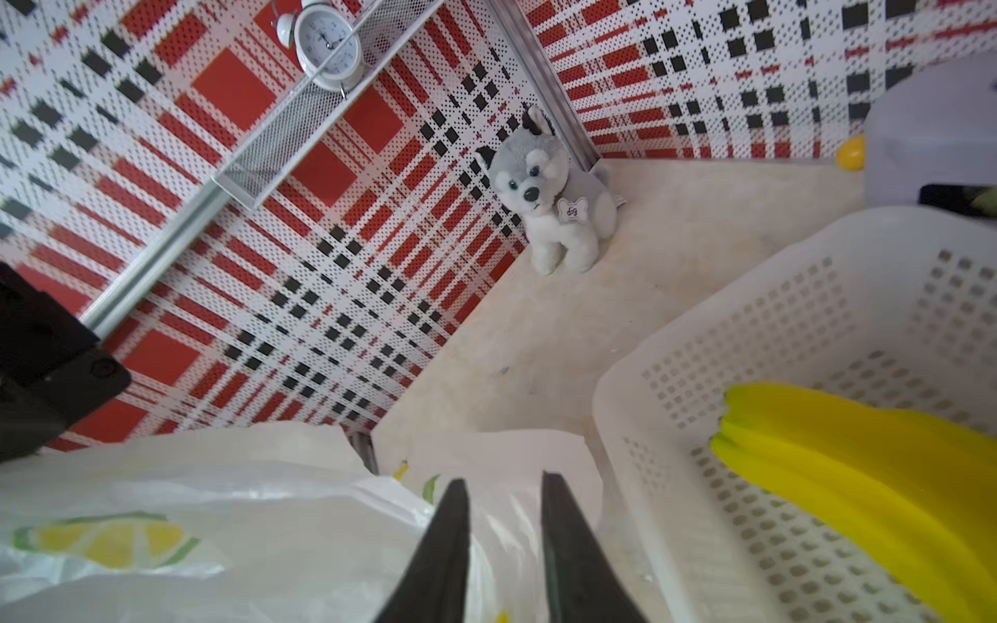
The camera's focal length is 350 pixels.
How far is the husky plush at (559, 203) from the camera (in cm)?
50.1
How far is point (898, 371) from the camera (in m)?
0.279
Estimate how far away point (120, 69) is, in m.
0.428
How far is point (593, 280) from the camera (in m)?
0.552
